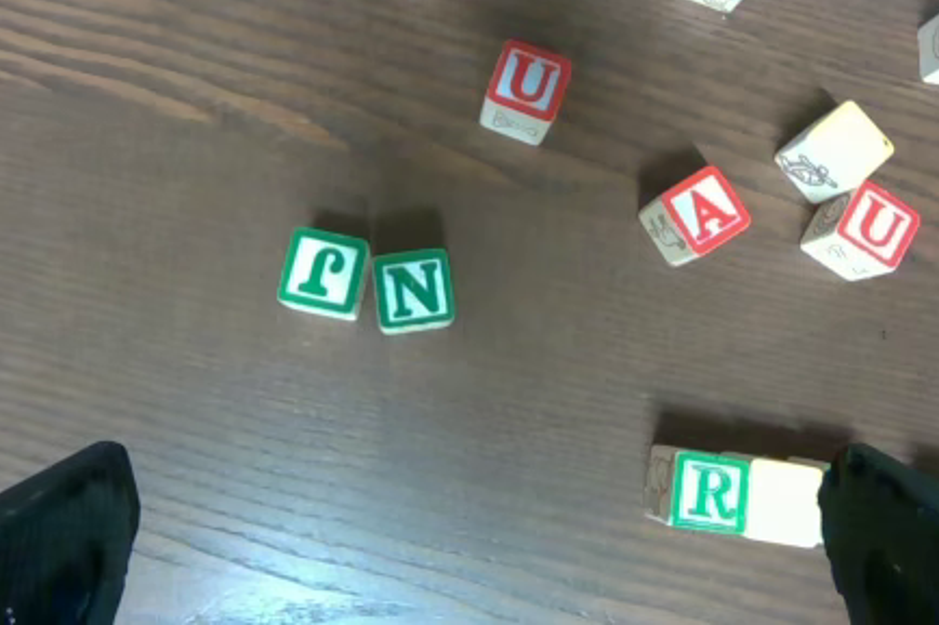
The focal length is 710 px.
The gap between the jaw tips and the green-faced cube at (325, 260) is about 19 centimeters.
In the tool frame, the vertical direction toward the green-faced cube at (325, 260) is down.
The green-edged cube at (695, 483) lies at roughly 27 centimeters from the camera.
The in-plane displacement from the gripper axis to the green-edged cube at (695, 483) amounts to 9 centimeters right and 13 centimeters down.
